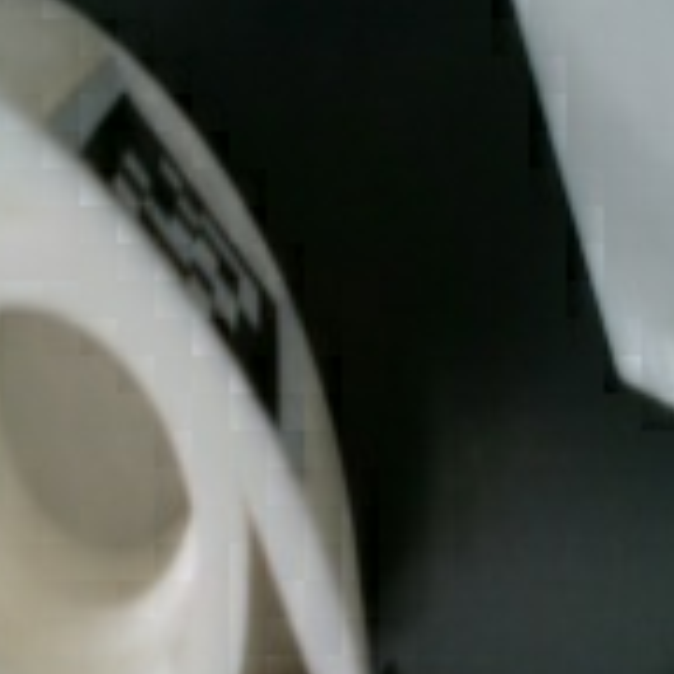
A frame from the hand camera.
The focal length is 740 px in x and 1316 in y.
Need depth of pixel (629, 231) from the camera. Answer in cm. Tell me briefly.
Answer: Pixel (629, 231) sits 8.0cm from the camera.
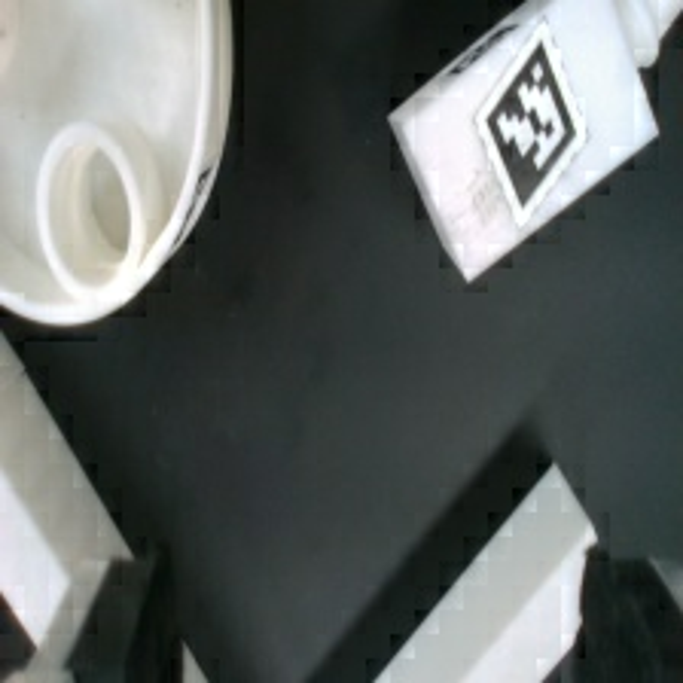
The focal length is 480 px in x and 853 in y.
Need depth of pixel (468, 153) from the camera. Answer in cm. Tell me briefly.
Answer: Pixel (468, 153) sits 14.5cm from the camera.
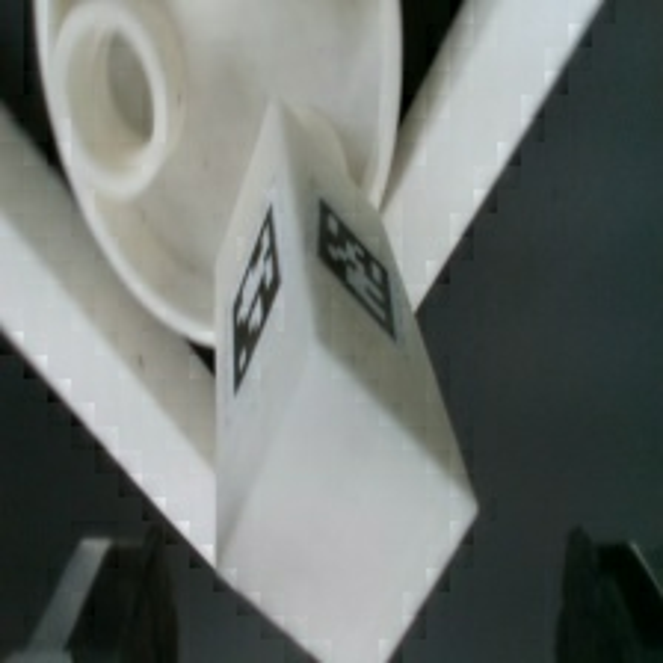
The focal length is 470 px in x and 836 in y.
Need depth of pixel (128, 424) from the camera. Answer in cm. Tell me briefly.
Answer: Pixel (128, 424) sits 15.9cm from the camera.
